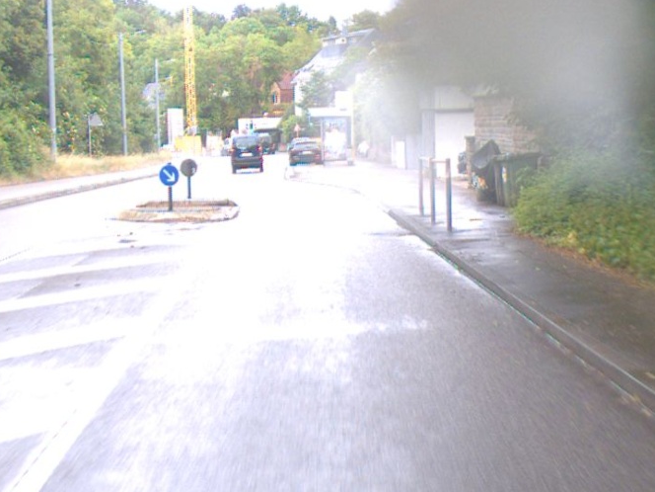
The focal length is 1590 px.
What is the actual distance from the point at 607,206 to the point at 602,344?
21.5 ft

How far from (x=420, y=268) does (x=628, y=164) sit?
3231mm

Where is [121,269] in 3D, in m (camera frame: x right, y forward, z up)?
(-2.47, 19.21, -0.26)

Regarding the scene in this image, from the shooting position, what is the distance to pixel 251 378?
1038 centimetres

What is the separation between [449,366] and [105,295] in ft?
18.9

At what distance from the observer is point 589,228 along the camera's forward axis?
18385 millimetres

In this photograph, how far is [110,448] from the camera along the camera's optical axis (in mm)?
8179

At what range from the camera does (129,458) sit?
7825 mm

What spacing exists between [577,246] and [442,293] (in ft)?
12.5

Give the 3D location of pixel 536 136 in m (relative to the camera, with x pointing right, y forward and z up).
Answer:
(4.33, 32.90, 2.15)

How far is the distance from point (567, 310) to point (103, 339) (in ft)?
12.7

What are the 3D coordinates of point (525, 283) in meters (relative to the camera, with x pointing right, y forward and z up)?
(1.97, 15.86, -0.35)

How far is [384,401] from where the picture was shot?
955cm

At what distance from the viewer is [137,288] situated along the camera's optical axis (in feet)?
54.2

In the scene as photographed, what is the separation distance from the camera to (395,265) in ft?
63.8

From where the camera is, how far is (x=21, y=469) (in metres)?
7.48

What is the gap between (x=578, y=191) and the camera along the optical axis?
2037cm
